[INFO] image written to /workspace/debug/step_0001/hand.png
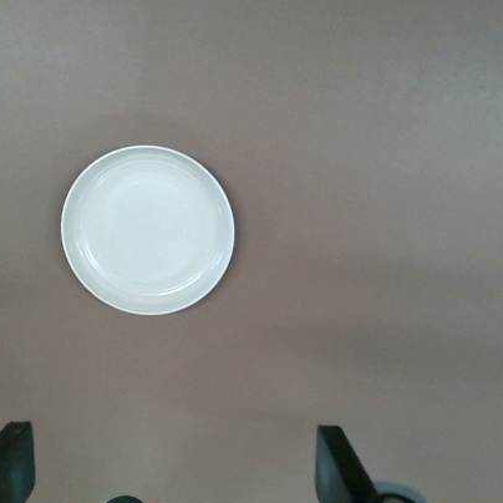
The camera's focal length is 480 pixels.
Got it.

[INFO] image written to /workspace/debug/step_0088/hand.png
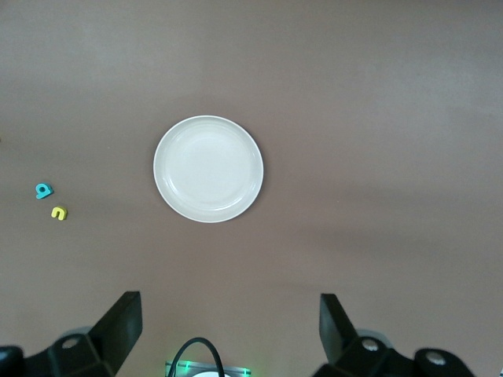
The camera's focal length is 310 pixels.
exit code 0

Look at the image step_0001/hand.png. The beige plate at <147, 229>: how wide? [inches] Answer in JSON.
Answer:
{"estimate_in": 7.9}
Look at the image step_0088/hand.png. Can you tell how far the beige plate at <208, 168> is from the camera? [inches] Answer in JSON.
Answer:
{"estimate_in": 22.5}
